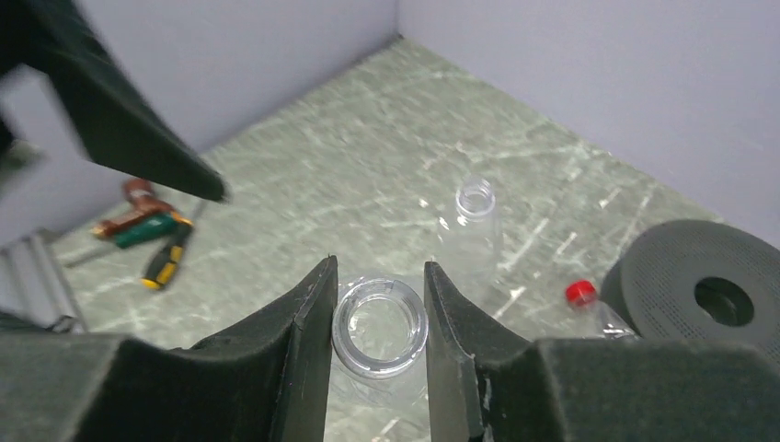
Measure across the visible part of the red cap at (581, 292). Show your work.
True size ~ 3.4 cm
Opposite edges: (567, 298), (595, 288)
Size in pixels = sqrt((595 - 567)**2 + (298 - 288)**2) = 30 px
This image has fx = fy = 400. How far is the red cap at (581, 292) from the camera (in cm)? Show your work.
Distance from the camera = focal length * true size / size in pixels = 400 * 3.4 / 30 = 45.3 cm
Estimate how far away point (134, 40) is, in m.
0.510
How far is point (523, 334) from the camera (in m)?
0.461
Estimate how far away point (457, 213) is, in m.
0.344
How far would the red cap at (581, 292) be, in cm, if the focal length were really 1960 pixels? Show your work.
Distance from the camera = focal length * true size / size in pixels = 1960 * 3.4 / 30 = 222.1 cm
